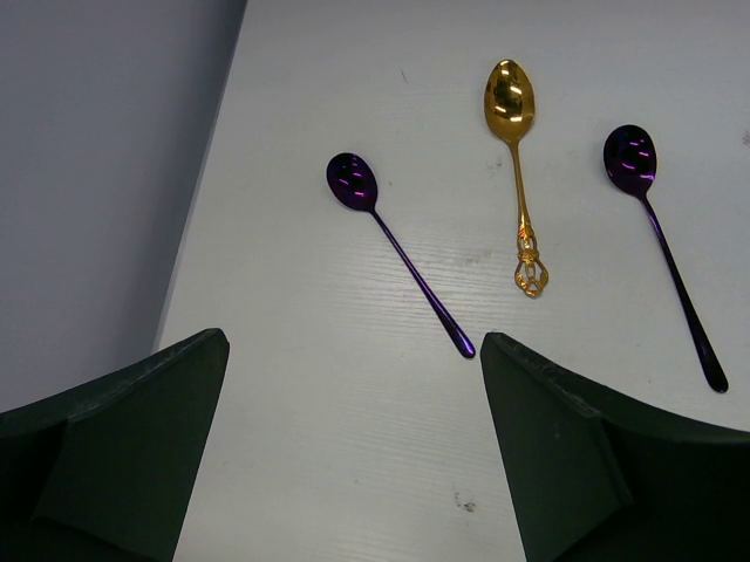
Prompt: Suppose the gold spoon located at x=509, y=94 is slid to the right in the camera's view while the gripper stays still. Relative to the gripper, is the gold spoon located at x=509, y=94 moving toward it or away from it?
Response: away from it

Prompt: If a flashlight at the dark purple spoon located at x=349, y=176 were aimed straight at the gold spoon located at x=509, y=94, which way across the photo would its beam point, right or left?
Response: right

